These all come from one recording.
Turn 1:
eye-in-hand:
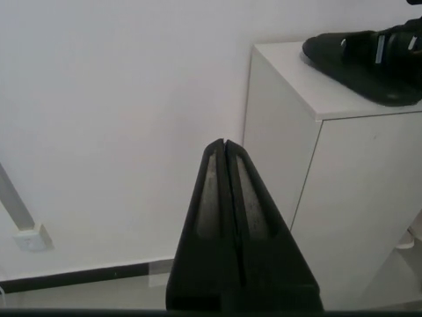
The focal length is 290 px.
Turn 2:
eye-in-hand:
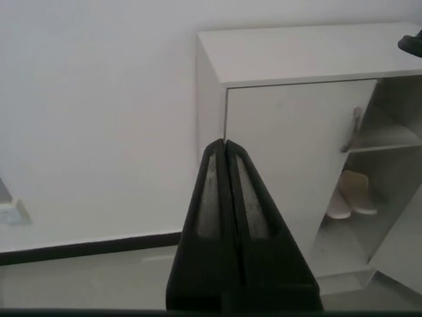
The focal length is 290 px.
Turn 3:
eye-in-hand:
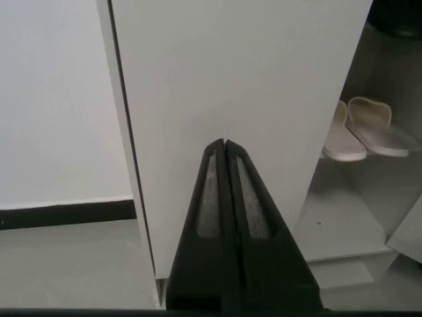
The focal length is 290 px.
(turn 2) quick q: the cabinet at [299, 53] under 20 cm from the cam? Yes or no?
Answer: No
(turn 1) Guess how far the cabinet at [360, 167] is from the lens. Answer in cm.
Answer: 42.0
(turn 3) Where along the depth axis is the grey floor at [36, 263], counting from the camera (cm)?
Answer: 66.7
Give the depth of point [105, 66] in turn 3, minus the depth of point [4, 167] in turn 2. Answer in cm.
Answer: -20.3
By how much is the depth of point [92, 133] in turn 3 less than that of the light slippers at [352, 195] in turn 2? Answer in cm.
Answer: 17.6
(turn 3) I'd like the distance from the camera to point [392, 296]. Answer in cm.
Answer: 66.0
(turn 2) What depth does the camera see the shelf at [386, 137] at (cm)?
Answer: 68.4
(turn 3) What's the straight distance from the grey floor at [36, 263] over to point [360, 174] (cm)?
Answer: 80.6
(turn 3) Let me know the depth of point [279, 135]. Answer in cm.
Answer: 37.0
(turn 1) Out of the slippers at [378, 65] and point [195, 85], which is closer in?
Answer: slippers at [378, 65]
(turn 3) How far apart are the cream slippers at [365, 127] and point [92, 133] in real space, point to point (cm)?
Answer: 54.8
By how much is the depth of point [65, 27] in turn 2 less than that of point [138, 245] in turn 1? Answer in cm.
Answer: 29.3
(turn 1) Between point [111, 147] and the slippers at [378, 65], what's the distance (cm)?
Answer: 52.2
